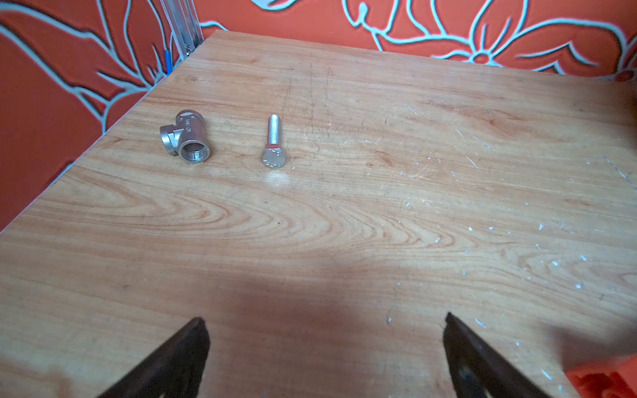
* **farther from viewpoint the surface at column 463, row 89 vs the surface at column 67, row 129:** The surface at column 463, row 89
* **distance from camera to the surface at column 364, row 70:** 340 mm
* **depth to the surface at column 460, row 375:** 83 mm
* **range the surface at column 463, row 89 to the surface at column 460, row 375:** 346 mm
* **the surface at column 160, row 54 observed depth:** 335 mm
